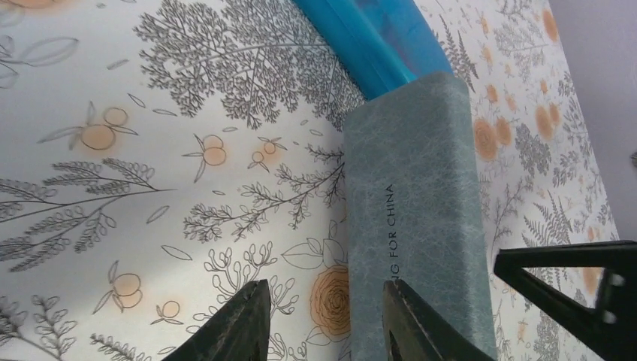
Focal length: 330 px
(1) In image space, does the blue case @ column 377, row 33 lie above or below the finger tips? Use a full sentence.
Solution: The blue case @ column 377, row 33 appears above the finger tips in the photo.
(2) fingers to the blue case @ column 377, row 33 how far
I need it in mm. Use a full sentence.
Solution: From the end effector fingertips to the blue case @ column 377, row 33 it is 151 mm.
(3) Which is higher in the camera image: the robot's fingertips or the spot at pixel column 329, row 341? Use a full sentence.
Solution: The robot's fingertips are higher in the camera image.
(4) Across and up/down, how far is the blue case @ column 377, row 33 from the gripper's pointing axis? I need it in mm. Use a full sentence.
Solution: In the gripper's own frame, pointing the fingers straight at the blue case @ column 377, row 33 calls for a shift of 29 mm right and 69 mm up.
